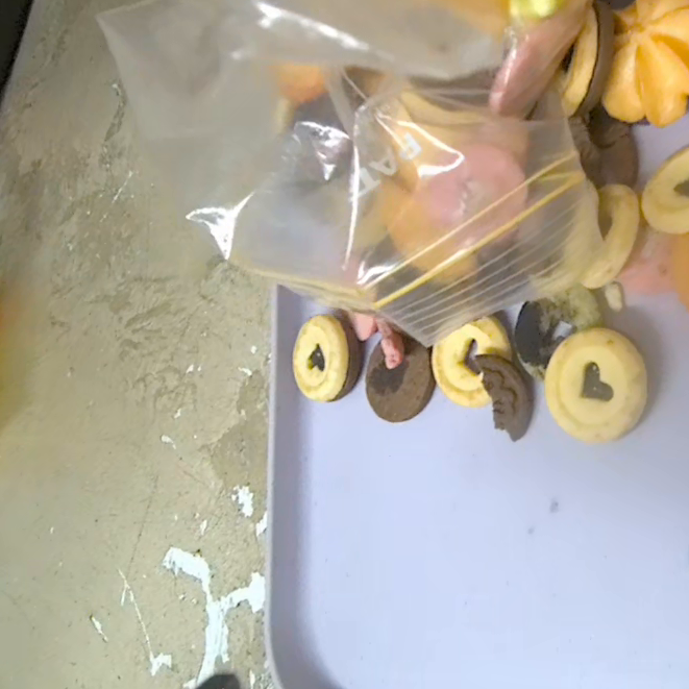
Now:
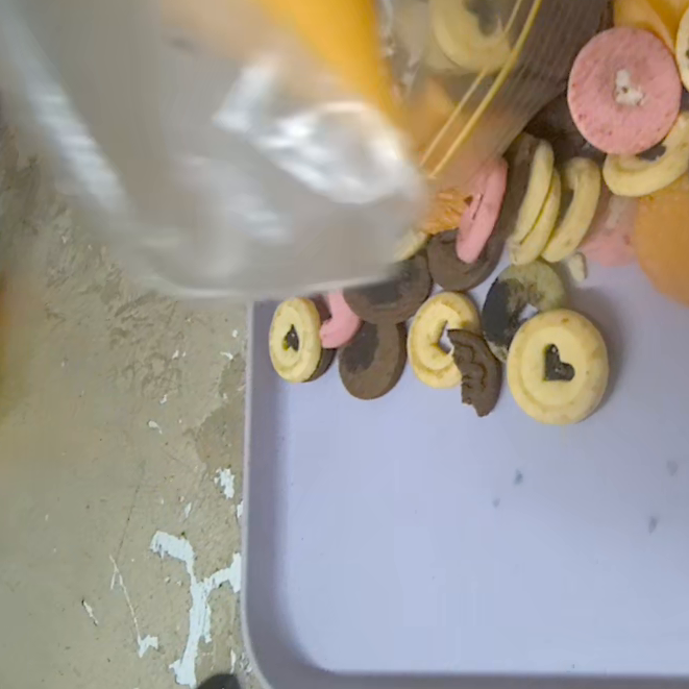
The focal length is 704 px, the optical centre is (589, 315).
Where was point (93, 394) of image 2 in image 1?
[101, 406]
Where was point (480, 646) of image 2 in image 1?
[513, 674]
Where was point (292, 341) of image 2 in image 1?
[317, 361]
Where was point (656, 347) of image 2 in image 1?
out of view
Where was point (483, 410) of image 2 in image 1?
[515, 434]
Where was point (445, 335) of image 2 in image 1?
[474, 357]
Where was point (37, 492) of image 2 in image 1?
[41, 504]
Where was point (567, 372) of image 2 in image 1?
[606, 393]
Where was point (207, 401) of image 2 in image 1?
[224, 417]
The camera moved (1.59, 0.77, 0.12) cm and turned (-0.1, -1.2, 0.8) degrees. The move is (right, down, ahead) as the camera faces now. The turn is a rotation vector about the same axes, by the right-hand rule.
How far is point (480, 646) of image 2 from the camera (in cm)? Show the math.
Same point in image 1: (513, 674)
Lens distortion: small, but non-square pixels can throw off triangulation
Estimated depth ≈ 20.9 cm
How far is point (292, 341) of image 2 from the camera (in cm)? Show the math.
Same point in image 1: (317, 361)
Lens distortion: small
Corrected for the turn = (317, 361) rotated by (0.1, 1.2, -0.8) degrees = (334, 363)
Shift in x = 334 − 292 = 42 px
Pixels from centre = 334 − 589 = -255 px
Depth = (focal length × move right − pixels from centre × move ahead) ÷ shift = (704 × 1.59 − (-255) × 0.12) ÷ 42 = (1119.36 − (-30.6)) ÷ 42 = 1149.96 ÷ 42 = 27.4 cm
